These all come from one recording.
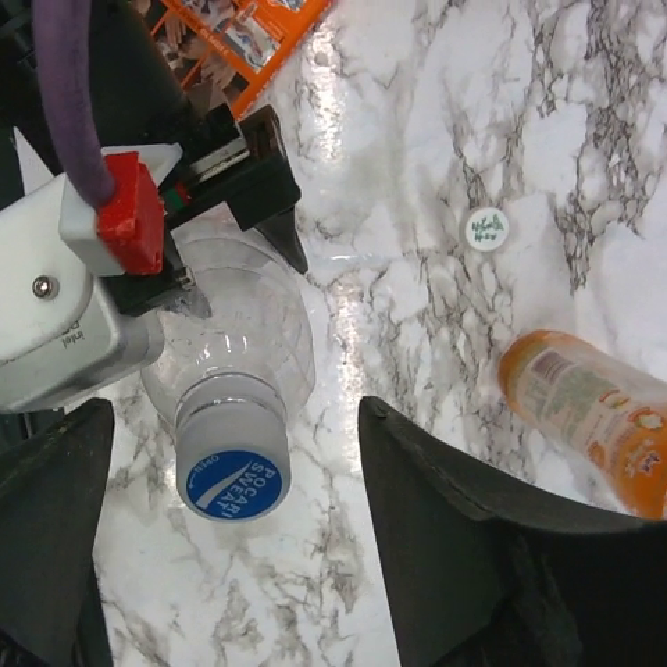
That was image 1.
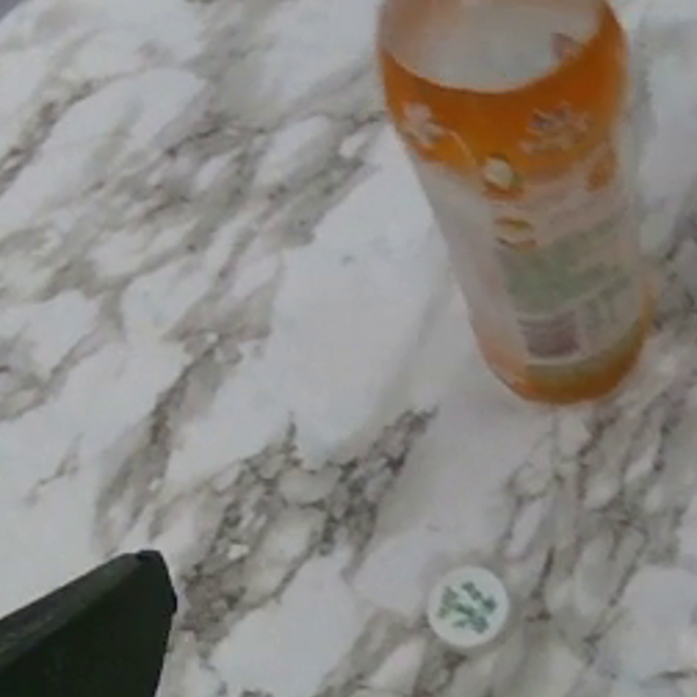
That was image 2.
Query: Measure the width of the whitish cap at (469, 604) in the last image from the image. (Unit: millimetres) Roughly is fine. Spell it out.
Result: twenty-nine millimetres
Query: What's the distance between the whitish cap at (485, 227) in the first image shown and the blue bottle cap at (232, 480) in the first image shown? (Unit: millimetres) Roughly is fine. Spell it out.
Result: two hundred ninety-four millimetres
